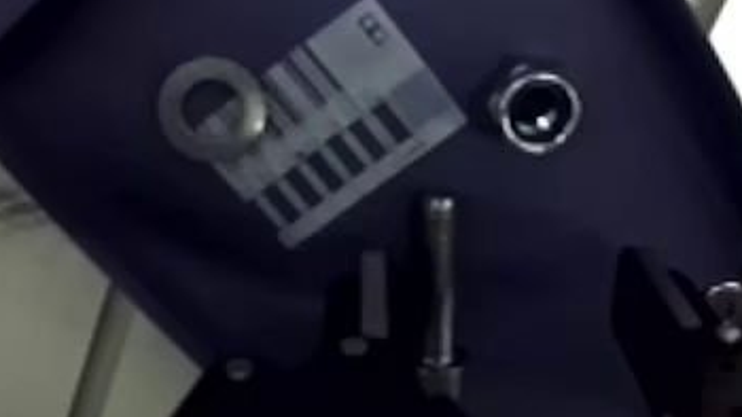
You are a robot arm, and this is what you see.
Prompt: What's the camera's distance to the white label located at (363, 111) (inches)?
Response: 6.9 inches

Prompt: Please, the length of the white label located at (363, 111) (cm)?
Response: 5.0 centimeters

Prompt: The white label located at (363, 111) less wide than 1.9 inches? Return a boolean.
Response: true

